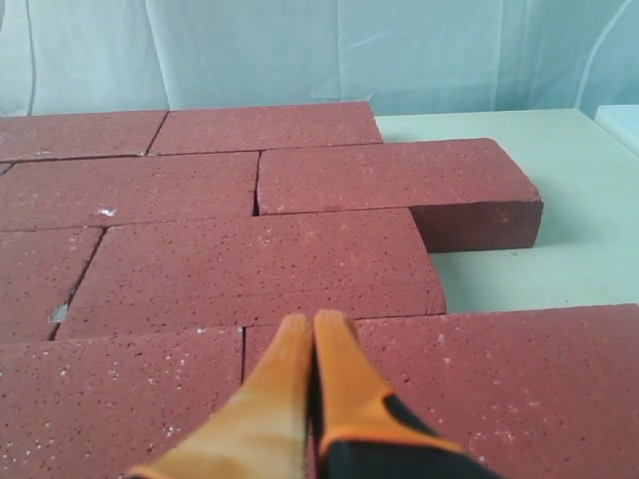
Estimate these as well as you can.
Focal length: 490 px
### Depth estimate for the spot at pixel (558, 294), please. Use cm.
37.7 cm

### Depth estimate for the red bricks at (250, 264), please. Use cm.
33.9 cm

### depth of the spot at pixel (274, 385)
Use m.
0.082 m

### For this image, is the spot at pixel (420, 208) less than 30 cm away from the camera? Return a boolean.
False

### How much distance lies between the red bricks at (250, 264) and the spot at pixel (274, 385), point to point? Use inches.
10.2 in

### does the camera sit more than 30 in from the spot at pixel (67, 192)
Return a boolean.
False

